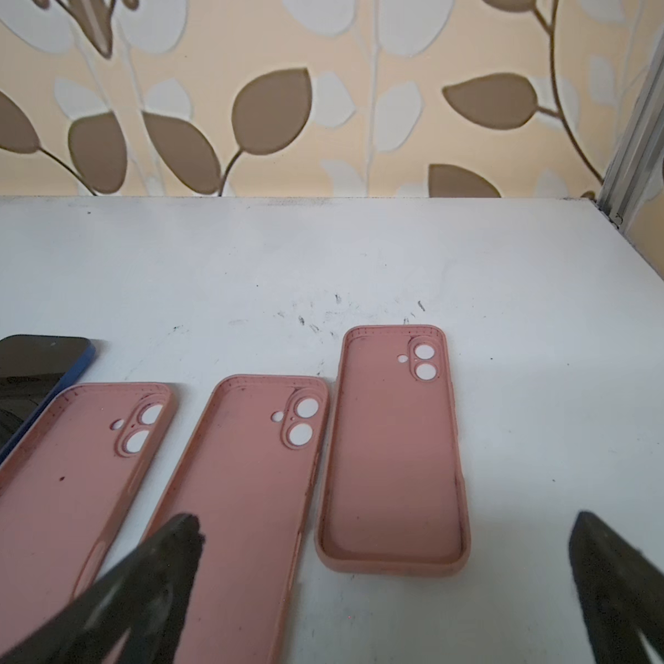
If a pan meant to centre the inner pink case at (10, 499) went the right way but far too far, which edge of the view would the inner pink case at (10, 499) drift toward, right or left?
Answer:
Right
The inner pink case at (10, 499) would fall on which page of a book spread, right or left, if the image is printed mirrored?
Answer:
Right
